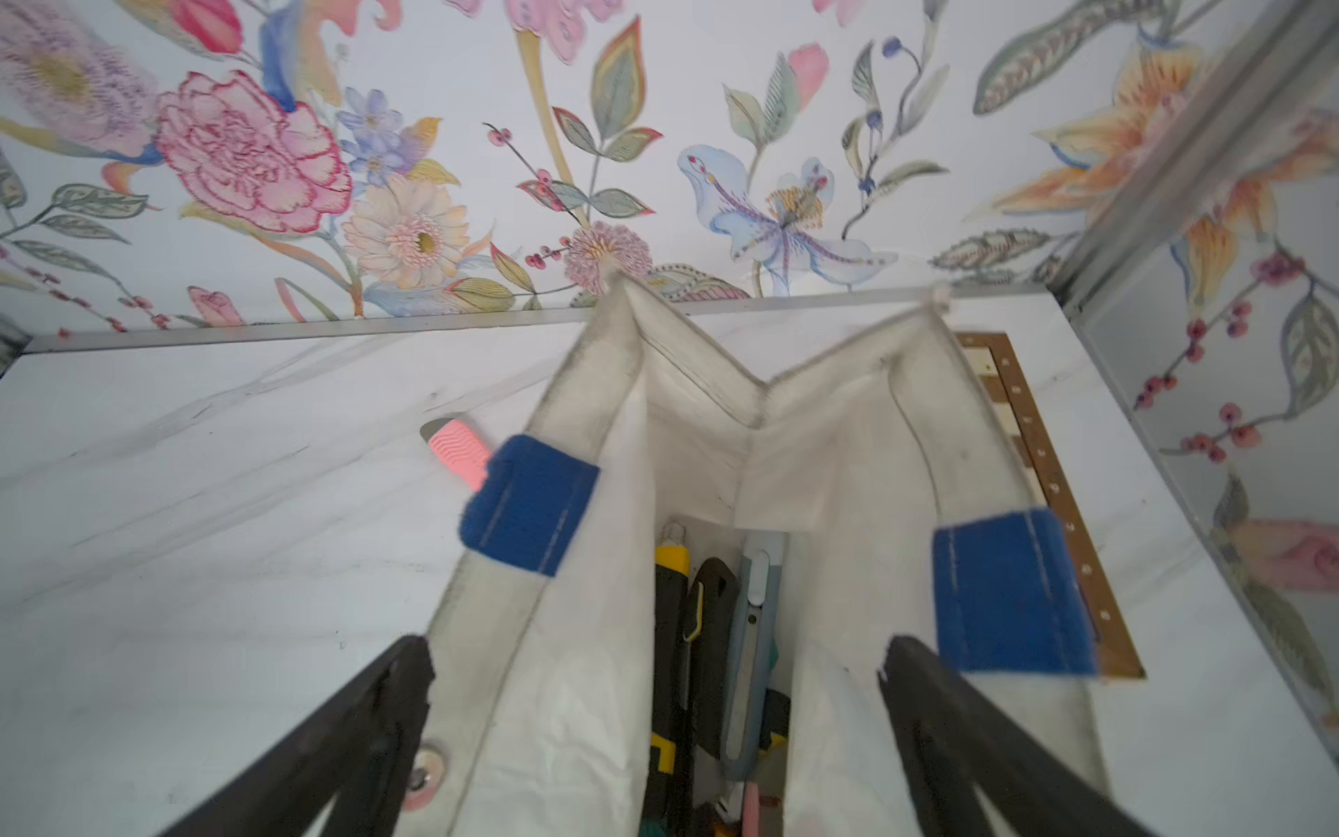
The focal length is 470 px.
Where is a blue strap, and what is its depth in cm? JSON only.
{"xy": [527, 507], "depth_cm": 15.3}
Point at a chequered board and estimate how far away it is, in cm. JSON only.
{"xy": [987, 350], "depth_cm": 38.4}
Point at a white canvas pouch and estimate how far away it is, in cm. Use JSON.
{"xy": [523, 658], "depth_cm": 15.1}
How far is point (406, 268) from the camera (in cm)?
48.0
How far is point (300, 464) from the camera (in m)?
0.417
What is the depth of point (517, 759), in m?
0.147
